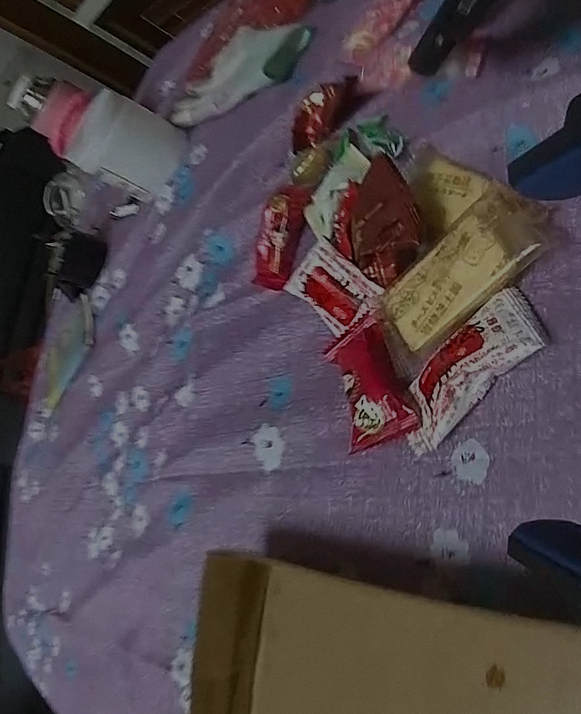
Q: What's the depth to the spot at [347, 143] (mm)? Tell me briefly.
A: 312 millimetres from the camera.
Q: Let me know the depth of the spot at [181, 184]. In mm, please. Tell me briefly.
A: Roughly 481 millimetres.
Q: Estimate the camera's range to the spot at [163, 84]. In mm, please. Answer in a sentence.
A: The depth is 620 millimetres.
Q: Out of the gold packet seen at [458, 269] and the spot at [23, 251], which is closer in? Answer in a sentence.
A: The gold packet seen at [458, 269] is closer.
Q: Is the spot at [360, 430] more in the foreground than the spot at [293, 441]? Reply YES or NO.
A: YES.
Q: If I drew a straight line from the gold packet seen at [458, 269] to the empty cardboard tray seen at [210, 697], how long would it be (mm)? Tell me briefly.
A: Approximately 250 millimetres.
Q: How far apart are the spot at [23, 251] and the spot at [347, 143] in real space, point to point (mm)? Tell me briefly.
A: approx 1356 millimetres
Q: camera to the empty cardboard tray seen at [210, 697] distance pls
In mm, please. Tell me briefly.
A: Somewhere near 236 millimetres.
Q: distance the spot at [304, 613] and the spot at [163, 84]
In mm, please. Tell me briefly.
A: Best guess: 642 millimetres.
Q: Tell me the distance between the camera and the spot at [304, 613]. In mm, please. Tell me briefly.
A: 242 millimetres from the camera.
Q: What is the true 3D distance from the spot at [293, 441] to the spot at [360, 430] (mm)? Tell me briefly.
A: Looks like 58 millimetres.
